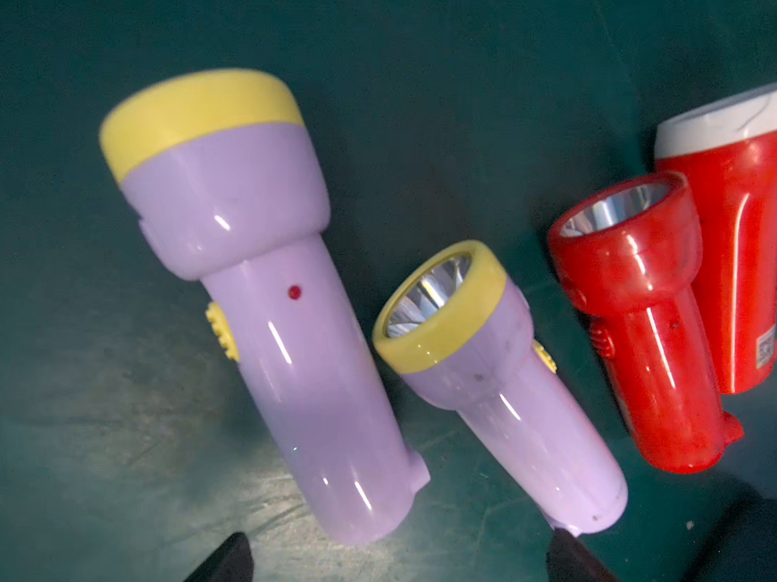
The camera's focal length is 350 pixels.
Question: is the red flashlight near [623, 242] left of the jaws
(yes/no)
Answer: No

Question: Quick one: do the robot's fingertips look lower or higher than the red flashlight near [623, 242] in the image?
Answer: Lower.

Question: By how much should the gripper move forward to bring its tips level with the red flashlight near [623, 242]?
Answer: About 4.6 cm.

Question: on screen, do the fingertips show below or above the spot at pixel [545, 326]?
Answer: Below.

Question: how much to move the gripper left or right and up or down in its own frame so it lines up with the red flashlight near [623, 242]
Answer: 6.9 cm right, 6.1 cm up.

